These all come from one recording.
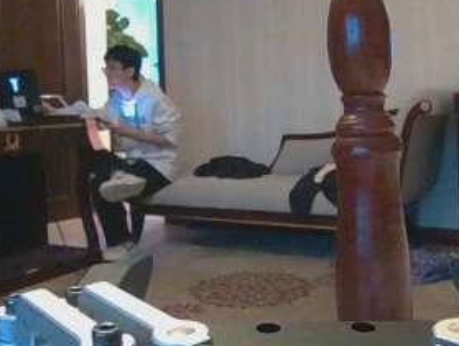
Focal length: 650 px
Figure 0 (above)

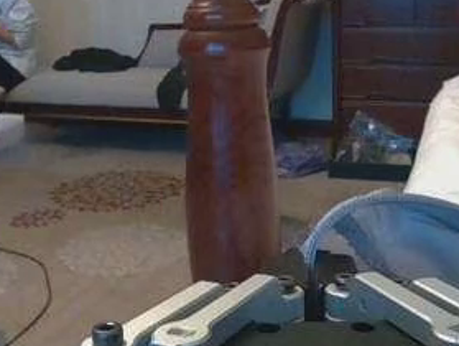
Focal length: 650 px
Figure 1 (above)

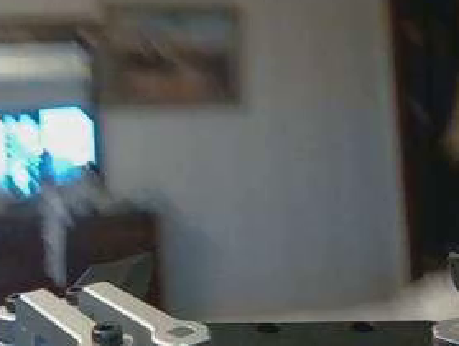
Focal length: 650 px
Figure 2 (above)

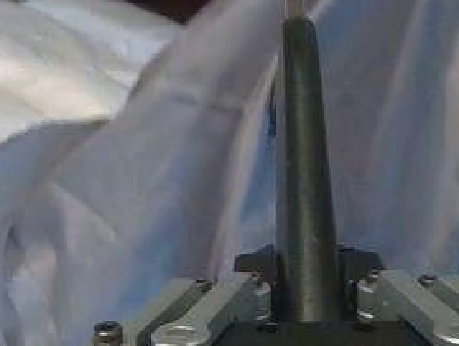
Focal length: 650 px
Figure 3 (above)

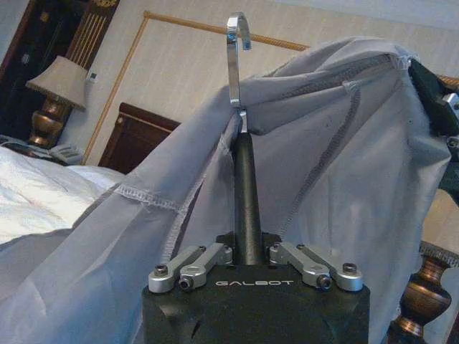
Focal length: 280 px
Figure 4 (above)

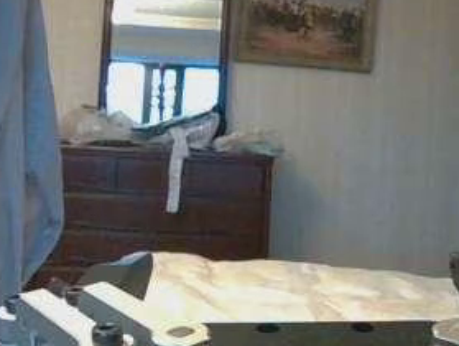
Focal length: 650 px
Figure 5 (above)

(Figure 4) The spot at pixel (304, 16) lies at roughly 1.96m from the camera.
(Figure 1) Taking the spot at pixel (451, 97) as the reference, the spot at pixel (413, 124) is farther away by 1.71m.
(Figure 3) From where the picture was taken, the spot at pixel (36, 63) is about 1.27m away.
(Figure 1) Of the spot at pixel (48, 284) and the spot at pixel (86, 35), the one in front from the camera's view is the spot at pixel (48, 284).
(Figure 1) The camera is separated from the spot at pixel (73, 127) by 4.14m.
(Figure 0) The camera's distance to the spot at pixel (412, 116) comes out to 3.04m.
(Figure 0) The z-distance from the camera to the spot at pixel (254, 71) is 4.31m.
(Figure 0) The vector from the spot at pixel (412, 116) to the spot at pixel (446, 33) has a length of 0.87m.
